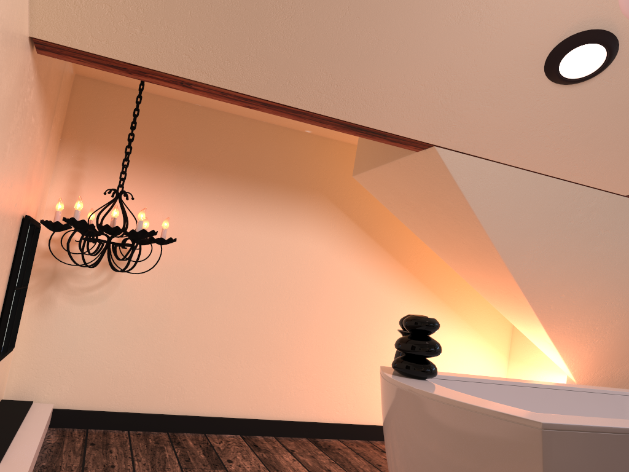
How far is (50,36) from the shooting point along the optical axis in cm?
173

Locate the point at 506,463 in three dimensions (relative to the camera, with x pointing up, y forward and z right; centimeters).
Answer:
(-51, 134, 47)

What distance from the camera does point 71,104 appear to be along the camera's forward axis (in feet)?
9.85

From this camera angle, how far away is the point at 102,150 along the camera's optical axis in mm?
3044

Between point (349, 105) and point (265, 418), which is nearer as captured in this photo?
point (349, 105)

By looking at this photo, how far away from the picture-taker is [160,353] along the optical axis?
3.13 m

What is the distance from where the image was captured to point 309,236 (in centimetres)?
346

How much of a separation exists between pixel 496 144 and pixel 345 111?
26.4 inches

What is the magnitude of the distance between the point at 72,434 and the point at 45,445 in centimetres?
23

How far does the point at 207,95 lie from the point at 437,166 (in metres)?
1.01

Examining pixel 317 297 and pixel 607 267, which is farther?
pixel 317 297

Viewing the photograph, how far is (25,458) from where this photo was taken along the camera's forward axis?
81.2 inches

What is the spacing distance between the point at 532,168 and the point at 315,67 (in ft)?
3.66

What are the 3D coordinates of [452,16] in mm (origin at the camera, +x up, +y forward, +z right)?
(778, 1758, 445)

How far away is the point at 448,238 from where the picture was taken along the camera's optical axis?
9.43 feet

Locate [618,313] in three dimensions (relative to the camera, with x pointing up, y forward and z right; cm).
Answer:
(-32, 315, 176)

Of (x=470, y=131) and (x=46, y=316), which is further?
(x=46, y=316)

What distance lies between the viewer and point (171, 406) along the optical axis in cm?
315

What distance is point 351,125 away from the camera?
7.00ft

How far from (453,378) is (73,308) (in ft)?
6.77

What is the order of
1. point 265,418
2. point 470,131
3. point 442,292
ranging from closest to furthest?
point 470,131 < point 265,418 < point 442,292

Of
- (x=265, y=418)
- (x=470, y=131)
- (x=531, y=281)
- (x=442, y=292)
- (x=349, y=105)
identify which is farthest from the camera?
(x=442, y=292)

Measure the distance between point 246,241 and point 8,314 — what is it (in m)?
1.39
